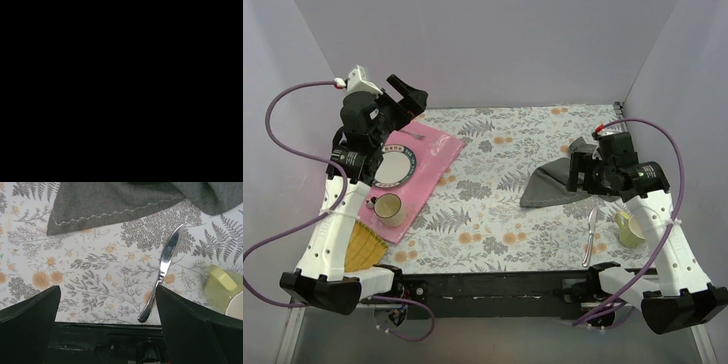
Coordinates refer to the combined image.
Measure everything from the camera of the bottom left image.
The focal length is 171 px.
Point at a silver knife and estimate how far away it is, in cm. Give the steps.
Pixel: (163, 272)
Endpoints: (140, 322), (178, 227)
Size in the image = √((178 - 140)² + (322 - 227)²) = 102 px
Physical size ≈ 22.1 cm
Distance from the camera = focal length × physical size / size in the image = 171 × 22.1 / 102 = 37.1 cm
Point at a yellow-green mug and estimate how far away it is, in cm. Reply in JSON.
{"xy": [230, 296], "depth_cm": 24.1}
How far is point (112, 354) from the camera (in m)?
0.418
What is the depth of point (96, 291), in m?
0.384
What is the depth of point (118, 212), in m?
0.335
